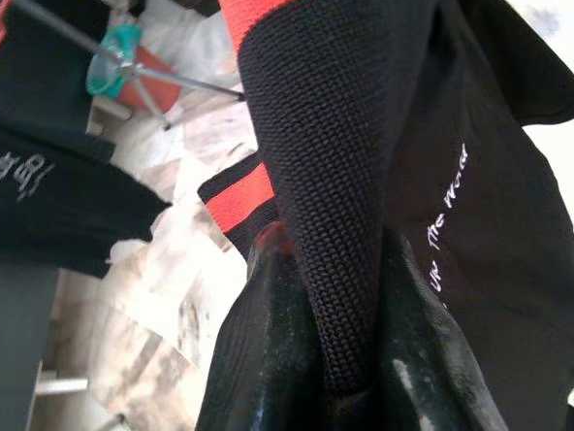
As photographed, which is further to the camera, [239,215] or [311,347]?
[239,215]

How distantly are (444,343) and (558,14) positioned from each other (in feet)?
3.347

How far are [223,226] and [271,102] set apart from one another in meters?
0.064

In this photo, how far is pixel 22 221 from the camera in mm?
931

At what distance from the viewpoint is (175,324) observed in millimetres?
1184

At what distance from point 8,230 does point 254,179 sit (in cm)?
103.9

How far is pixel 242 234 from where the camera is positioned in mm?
115

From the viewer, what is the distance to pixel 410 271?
0.220 feet

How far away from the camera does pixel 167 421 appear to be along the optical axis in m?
1.114

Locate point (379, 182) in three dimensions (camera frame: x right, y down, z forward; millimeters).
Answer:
(14, -5, 60)

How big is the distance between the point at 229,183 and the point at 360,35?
65 mm

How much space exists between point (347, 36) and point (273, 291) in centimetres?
4.0

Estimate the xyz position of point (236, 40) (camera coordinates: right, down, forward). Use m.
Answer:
(-0.008, -0.029, 0.065)

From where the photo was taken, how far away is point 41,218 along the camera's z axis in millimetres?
947

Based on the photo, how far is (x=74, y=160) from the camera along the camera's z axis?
36.06 inches

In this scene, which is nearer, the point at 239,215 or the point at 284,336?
the point at 284,336

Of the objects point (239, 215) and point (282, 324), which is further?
point (239, 215)

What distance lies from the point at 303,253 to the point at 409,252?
0.024 meters

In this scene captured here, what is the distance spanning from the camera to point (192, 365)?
1.106 m

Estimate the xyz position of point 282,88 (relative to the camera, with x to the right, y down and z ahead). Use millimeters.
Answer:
(-1, -19, 58)

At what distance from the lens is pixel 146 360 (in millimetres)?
1218
